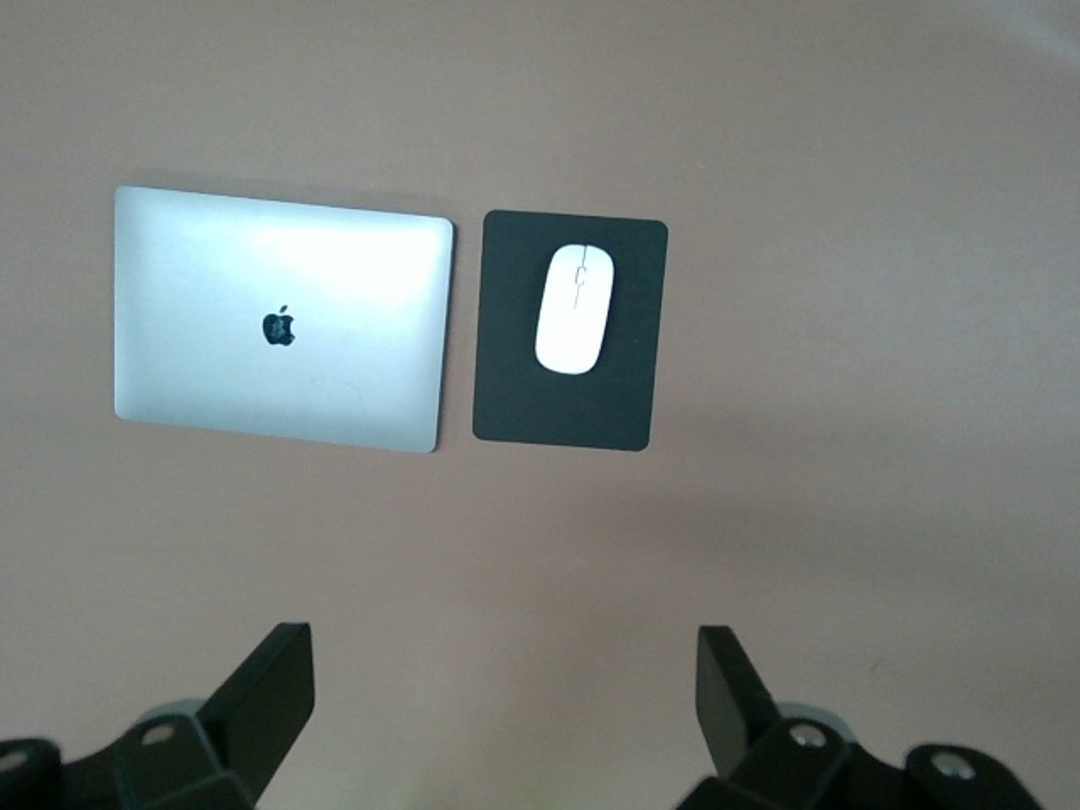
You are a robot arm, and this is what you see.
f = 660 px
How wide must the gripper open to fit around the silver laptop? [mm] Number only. 211
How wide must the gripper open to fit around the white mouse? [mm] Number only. 57
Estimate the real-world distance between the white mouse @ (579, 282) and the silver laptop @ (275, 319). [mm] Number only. 277
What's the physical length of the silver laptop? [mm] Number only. 306
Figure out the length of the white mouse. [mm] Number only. 111
